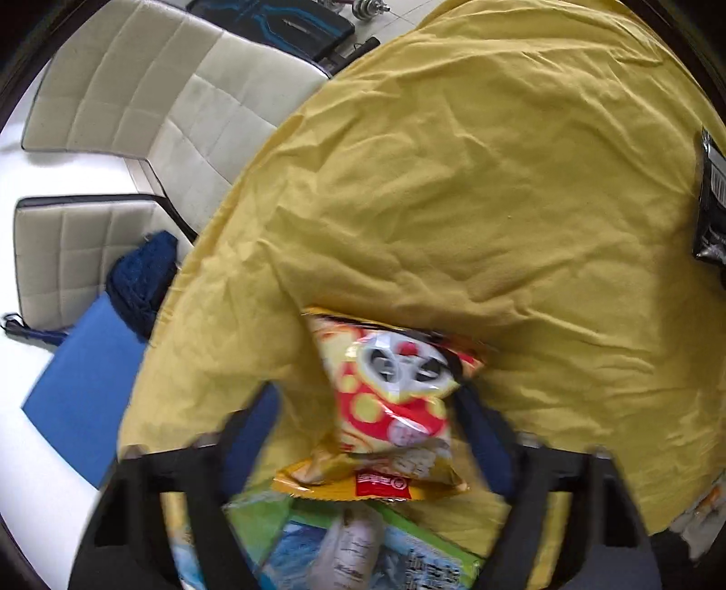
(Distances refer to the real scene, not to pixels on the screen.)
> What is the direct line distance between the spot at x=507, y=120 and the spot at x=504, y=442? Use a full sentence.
The distance of the spot at x=507, y=120 from the spot at x=504, y=442 is about 0.099 metres.
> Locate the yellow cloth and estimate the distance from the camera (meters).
x=476, y=182, 0.077 metres
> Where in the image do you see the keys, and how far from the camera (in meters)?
I can't tell, because I don't see any keys.
